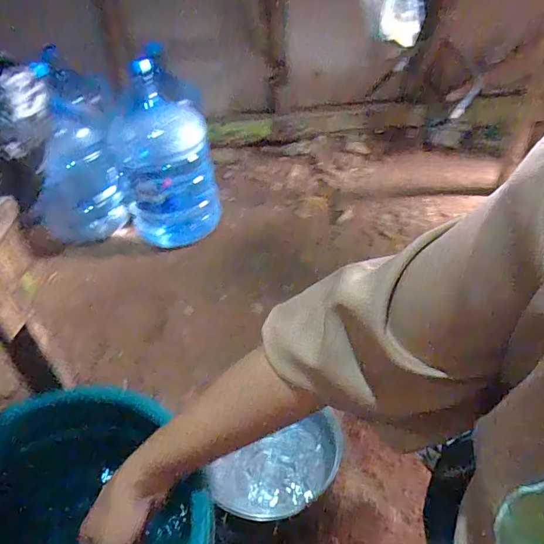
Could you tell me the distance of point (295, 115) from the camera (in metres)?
1.692

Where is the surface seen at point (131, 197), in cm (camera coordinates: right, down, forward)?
(-43.2, -23.0, 129.0)

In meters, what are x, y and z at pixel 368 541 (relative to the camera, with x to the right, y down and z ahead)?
(0.150, 0.419, 0.651)

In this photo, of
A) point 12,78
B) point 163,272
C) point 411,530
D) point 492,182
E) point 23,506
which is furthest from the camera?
point 492,182

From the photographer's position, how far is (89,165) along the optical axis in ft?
4.091

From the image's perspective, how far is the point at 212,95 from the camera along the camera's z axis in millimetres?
1646

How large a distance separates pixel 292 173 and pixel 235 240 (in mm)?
408

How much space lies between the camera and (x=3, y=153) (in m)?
0.985

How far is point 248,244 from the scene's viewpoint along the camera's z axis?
134.4 cm

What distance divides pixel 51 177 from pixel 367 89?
43.28 inches

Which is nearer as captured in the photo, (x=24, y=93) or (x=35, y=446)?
(x=35, y=446)

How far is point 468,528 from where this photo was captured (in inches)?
12.54

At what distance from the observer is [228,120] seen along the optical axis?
1752 millimetres

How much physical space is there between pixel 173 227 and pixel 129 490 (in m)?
1.005

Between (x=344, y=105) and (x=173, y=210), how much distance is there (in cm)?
81.0

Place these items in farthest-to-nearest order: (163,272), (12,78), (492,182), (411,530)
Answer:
(492,182) > (163,272) > (12,78) > (411,530)

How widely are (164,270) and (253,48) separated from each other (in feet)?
2.511

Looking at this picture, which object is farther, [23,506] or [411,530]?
[411,530]

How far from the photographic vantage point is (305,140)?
174.8cm

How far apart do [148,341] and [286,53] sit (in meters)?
1.003

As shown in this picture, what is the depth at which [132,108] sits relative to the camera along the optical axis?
1.166 m

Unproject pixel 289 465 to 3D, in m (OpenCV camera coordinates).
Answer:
(0.029, 0.327, 0.708)
